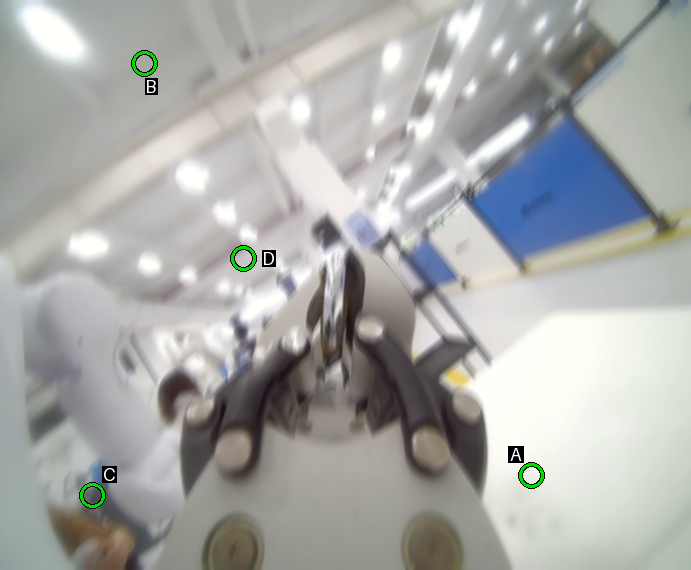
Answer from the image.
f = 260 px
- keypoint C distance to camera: 1.57 m.
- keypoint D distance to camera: 6.28 m.
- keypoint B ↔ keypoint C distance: 3.79 m.
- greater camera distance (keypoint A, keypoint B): Keypoint B.
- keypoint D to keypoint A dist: 6.52 m.
